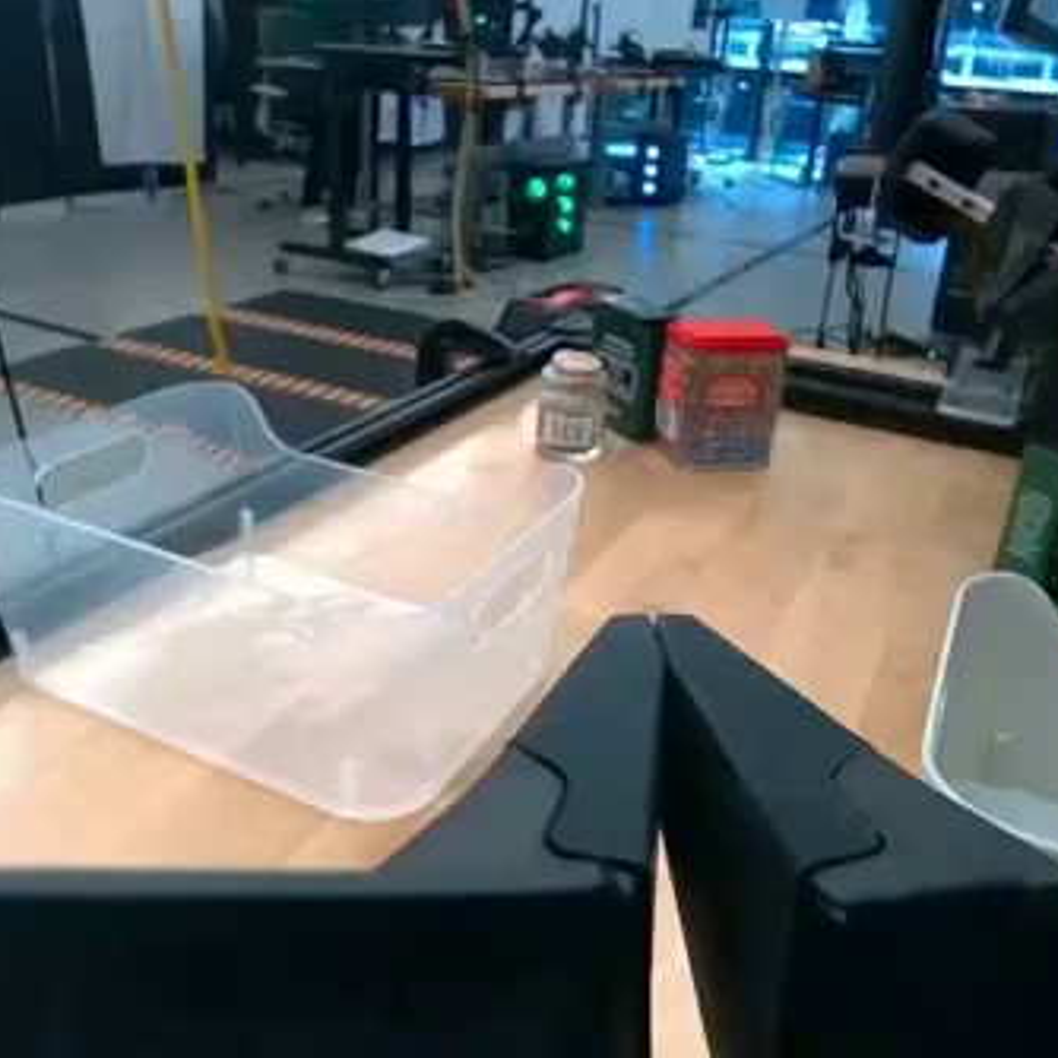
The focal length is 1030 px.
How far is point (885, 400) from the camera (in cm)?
70.8
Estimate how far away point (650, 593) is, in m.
0.473
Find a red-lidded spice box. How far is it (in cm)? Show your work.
Pixel: (726, 350)
Endpoints: (712, 467), (728, 322)
Apparent size = √((728 - 712)² + (467 - 322)²) = 146 px
Actual size ≈ 8.6 cm
Depth = focal length × actual size / apparent size = 1030 × 8.6 / 146 = 60.7 cm
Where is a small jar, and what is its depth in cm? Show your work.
Pixel: (574, 378)
Endpoints: (570, 350), (570, 460)
Apparent size = 460 - 350 = 110 px
Actual size ≈ 6.5 cm
Depth = focal length × actual size / apparent size = 1030 × 6.5 / 110 = 60.9 cm
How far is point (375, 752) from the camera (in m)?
0.311
